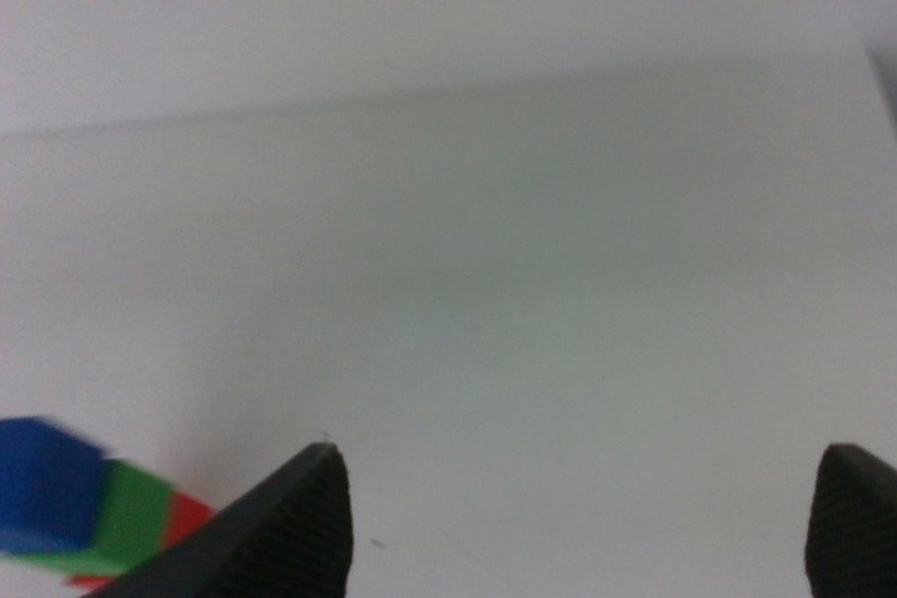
In the left-right direction, the green cube seen at (128, 535) is displaced from the claw by 0.212 m to the left.
The gripper's remaining advance to be level with the green cube seen at (128, 535) is 0.217 m.
The gripper's remaining advance to be level with the blue cube seen at (54, 467) is 0.199 m.
The TCP, moving up or down in the tool frame to center on the green cube seen at (128, 535), needs to go 0.171 m down.
The horizontal offset in the image from the tool tip to the blue cube seen at (54, 467) is 0.228 m to the left.
